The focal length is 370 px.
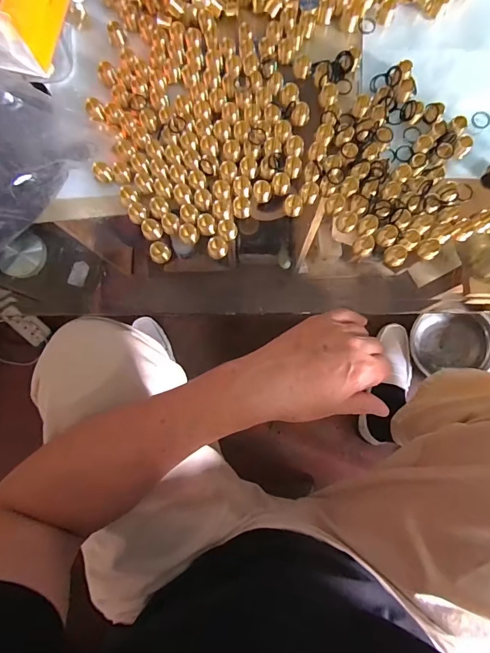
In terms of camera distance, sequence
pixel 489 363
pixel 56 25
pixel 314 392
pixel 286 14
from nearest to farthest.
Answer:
pixel 314 392, pixel 56 25, pixel 286 14, pixel 489 363

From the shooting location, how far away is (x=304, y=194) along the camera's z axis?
0.40 meters

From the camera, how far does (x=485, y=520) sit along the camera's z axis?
14.82 inches

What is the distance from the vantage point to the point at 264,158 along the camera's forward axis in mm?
397

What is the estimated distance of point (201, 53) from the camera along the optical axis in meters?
0.41

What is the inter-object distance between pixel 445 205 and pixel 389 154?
82mm

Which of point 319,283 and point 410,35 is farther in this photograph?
point 319,283

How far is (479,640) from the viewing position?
0.38 m

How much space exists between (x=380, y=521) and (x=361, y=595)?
111mm

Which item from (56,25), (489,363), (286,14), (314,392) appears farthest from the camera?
(489,363)

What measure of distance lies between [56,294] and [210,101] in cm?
64.8

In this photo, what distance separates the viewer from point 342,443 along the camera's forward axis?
830 mm

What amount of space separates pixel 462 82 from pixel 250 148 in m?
0.25

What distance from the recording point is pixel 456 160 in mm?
404

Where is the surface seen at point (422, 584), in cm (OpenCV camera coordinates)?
(19.2, 27.9, 39.9)

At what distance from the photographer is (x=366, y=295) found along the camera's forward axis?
881 mm

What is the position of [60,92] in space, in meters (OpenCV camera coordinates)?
(-0.213, -0.271, 0.427)

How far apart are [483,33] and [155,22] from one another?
368mm

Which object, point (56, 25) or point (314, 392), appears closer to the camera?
point (314, 392)

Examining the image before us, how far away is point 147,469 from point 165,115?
0.36 m

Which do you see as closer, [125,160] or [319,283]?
[125,160]

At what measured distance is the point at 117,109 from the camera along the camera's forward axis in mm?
405

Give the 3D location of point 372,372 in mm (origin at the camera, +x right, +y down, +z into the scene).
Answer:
(106, 38, 307)
